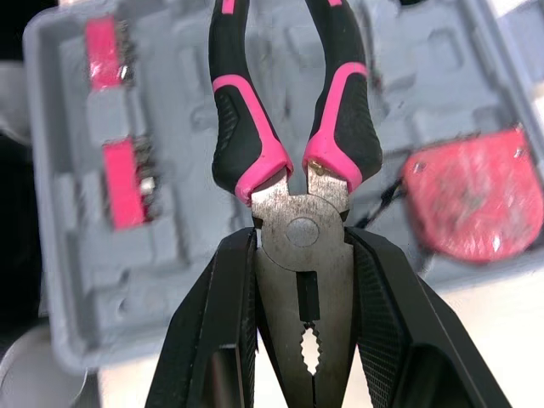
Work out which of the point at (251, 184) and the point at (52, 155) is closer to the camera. The point at (251, 184) is the nearer one.
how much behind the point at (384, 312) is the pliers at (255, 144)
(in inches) Roughly 1.0 in farther from the camera.
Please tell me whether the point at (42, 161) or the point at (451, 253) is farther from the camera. The point at (42, 161), I'd say.
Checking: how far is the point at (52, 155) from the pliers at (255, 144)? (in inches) roughly 5.6 in
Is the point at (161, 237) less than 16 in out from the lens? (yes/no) Yes
